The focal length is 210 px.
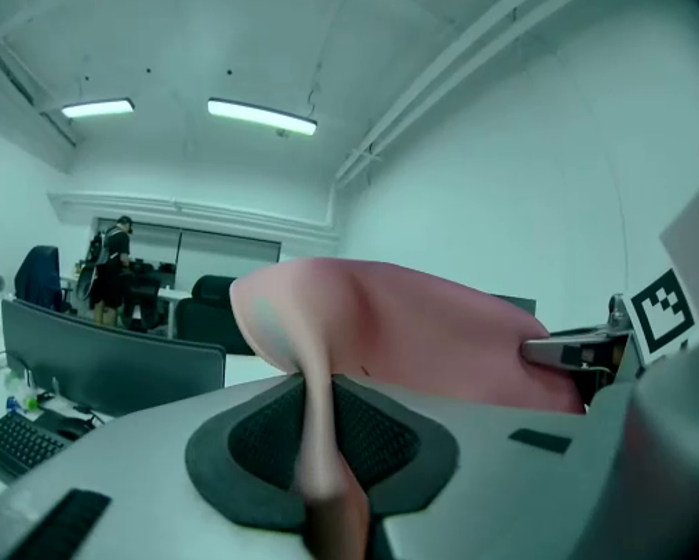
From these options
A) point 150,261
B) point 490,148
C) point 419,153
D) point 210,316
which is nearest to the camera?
point 210,316

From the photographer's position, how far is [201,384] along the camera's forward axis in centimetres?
38.5

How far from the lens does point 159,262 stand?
2570mm

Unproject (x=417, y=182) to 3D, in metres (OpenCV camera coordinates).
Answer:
(0.721, -0.997, 2.029)

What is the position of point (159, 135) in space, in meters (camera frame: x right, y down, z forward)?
(-2.984, -2.356, 2.077)

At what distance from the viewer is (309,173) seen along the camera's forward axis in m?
3.32

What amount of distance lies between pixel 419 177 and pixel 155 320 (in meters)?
3.43

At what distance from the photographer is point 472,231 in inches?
56.86

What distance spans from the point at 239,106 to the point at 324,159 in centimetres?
182.9

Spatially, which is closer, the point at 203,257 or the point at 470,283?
the point at 470,283

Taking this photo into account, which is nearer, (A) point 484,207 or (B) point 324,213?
(A) point 484,207

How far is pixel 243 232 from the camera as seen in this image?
10.164ft

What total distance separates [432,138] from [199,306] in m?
2.46

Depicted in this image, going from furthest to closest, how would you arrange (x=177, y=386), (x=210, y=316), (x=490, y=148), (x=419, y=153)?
(x=419, y=153), (x=490, y=148), (x=210, y=316), (x=177, y=386)

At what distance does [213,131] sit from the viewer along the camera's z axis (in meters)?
2.30

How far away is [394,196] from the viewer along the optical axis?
2.36m

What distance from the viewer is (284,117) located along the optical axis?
1.70m

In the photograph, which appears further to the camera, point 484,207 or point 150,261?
point 150,261

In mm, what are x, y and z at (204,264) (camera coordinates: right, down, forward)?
(-2369, -252, 2916)

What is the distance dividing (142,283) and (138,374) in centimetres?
225.0

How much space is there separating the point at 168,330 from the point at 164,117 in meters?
3.12

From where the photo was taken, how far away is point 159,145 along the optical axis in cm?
219.9

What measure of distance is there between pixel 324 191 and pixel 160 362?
3.58 meters
